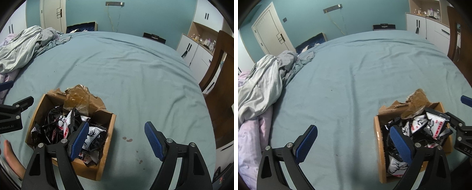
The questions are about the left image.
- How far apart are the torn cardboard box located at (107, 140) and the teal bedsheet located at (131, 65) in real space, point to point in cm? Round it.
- 33 cm
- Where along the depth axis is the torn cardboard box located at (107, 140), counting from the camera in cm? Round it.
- 14 cm
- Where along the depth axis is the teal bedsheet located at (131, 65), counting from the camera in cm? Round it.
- 37 cm
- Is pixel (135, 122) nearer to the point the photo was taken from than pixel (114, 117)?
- Nope
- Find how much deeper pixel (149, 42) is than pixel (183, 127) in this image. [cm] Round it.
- 40 cm
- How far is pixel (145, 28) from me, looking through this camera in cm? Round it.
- 118 cm
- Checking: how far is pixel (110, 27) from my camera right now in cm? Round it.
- 129 cm
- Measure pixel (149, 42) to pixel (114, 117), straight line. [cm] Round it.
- 76 cm
